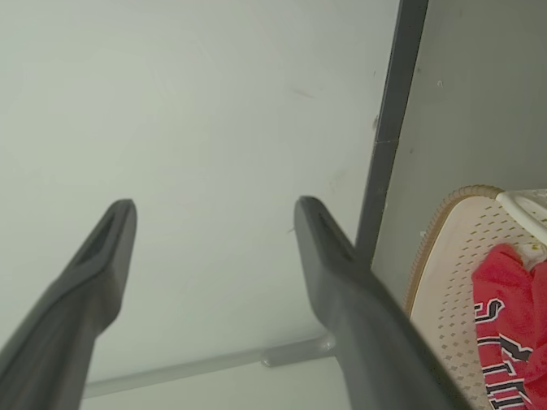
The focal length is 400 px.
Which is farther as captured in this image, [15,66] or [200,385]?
[200,385]

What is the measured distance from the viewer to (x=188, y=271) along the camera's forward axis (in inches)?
29.13

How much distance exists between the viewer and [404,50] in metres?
0.642

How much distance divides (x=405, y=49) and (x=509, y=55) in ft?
0.509

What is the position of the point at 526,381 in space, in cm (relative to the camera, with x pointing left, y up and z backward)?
(-22.6, -16.0, -40.8)

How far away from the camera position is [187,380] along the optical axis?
850mm

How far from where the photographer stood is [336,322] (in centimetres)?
8.2

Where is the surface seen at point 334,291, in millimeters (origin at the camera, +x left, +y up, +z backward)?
(-12, -17, -82)

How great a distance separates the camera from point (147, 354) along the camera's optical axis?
832 mm

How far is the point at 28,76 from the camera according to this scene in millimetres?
448

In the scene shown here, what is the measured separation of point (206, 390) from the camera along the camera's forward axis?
83.6 centimetres

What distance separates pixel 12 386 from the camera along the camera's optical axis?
56 mm

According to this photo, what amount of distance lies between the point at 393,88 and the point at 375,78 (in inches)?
1.51

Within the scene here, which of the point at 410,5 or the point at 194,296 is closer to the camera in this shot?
the point at 410,5

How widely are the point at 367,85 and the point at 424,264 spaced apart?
0.306 meters

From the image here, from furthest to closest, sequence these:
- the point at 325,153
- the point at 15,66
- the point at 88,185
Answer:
the point at 325,153, the point at 88,185, the point at 15,66

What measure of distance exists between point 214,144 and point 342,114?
21.2 cm

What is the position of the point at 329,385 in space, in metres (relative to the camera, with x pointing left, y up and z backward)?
(-0.113, -0.372, -0.869)

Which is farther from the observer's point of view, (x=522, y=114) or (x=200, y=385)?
(x=200, y=385)

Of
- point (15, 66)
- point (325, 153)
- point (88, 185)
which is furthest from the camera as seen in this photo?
point (325, 153)

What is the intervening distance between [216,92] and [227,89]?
0.017 m

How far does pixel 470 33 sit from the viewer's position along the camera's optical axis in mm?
565

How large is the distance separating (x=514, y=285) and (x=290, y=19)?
40.6cm
